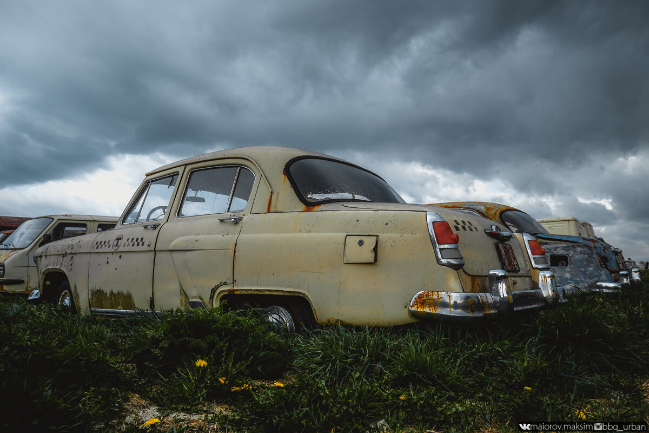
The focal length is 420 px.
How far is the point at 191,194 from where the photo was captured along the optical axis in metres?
3.78

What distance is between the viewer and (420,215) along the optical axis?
2564 millimetres

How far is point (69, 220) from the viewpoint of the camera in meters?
7.71

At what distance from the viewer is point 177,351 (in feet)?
8.51

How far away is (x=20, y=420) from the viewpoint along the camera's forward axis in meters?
1.70

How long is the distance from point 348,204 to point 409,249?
606 mm

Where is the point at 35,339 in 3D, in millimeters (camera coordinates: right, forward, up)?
(-1610, 2357, -684)

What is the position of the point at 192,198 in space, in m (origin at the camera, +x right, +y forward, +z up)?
(-1.17, 3.75, 0.16)

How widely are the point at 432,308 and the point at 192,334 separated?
1.47 metres

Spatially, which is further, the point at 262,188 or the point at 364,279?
the point at 262,188

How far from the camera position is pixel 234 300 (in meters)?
3.20

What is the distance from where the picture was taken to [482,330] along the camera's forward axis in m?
2.77

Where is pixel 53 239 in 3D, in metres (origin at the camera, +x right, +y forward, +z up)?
(-4.82, 7.51, -0.41)

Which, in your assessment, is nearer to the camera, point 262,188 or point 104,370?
point 104,370

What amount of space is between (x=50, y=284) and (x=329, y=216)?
4.31 meters

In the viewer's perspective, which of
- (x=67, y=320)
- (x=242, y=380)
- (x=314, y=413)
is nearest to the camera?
(x=314, y=413)

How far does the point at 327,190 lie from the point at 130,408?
185cm

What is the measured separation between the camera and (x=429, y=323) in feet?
8.31

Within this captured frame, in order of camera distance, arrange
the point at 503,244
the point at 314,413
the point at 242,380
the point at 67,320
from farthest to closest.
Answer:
the point at 67,320 → the point at 503,244 → the point at 242,380 → the point at 314,413

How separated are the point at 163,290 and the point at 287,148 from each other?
5.17ft

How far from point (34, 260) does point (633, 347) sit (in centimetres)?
628

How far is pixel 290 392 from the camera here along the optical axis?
84.3 inches

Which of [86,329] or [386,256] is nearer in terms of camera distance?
[386,256]
